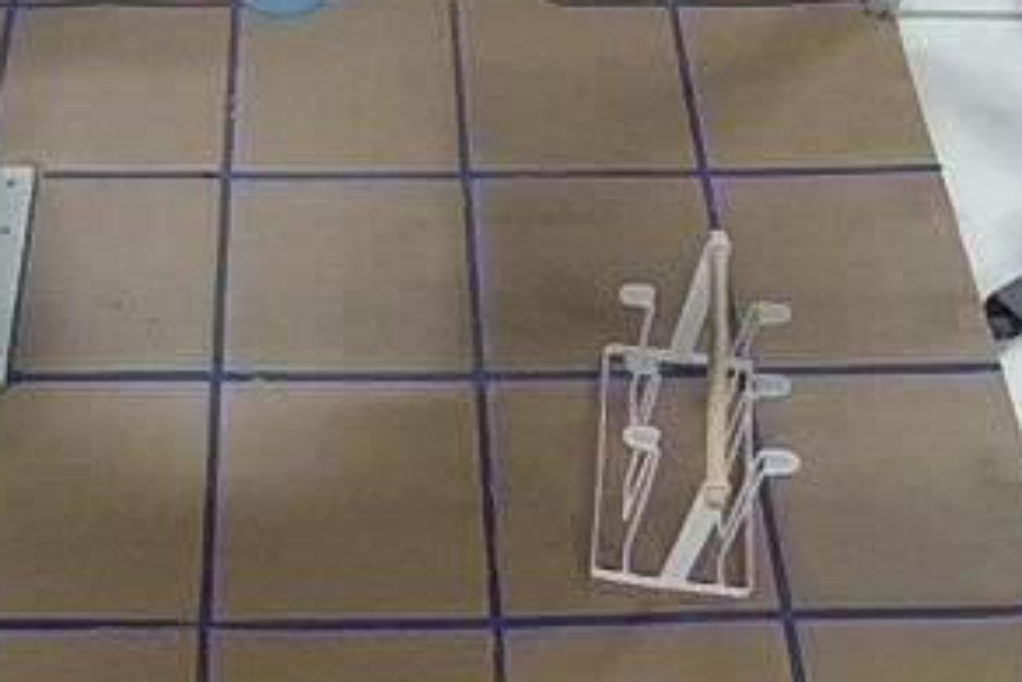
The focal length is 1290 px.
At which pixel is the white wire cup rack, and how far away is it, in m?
(673, 417), 1.152 m
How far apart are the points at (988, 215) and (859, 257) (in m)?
0.232
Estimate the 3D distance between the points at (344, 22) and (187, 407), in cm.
50.8
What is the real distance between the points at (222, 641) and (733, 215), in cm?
65.0
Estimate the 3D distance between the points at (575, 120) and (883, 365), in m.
0.396
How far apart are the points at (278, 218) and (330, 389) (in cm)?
20.4
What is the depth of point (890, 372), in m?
1.176
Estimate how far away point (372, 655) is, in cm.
104.9
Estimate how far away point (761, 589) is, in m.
1.073
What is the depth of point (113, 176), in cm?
130.0
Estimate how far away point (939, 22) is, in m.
1.503
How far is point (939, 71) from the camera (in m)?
1.466
